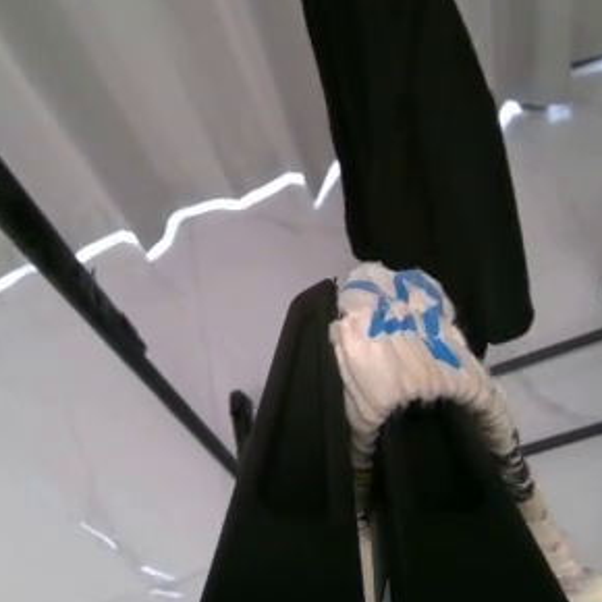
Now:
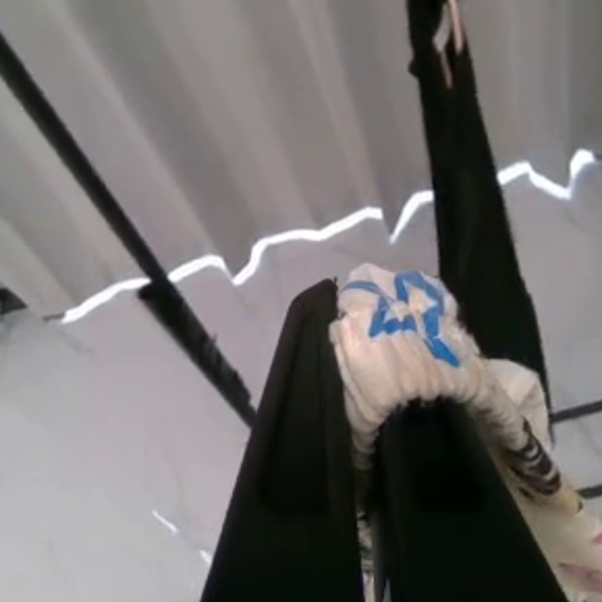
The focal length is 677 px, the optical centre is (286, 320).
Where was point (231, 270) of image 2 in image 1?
[144, 246]
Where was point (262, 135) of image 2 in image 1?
[167, 89]
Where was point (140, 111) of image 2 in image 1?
[26, 59]
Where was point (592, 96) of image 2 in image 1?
[515, 39]
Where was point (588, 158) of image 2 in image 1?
[516, 109]
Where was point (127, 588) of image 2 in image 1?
[31, 597]
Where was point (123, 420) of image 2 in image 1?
[27, 411]
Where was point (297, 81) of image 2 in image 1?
[201, 24]
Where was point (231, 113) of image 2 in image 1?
[130, 62]
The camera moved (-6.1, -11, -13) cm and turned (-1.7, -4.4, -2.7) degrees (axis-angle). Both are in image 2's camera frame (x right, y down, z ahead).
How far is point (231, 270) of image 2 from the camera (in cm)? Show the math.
Same point in image 1: (144, 246)
Lens distortion: small
With the camera's turn undone = (144, 246) rotated by (1.7, 4.4, 2.7) degrees = (201, 221)
Parallax in y = 221 - 270 = -49 px
Pixels from centre = 221 - 320 = -99 px
Depth = (focal length × move down - pixels from centre × move ahead) / parallax = (677 × (-11) - (-99) × (-13)) / (-49) = (-7447 - 1287) / (-49) = -8734 / (-49) = 178.2 cm
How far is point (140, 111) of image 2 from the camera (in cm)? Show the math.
Same point in image 1: (26, 59)
Lens distortion: small
With the camera's turn undone = (26, 59) rotated by (1.7, 4.4, 2.7) degrees = (94, 32)
Parallax in y = 32 - 111 = -79 px
Pixels from centre = 32 - 320 = -288 px
Depth = (focal length × move down - pixels from centre × move ahead) / parallax = (677 × (-11) - (-288) × (-13)) / (-79) = (-7447 - 3744) / (-79) = -11191 / (-79) = 141.7 cm
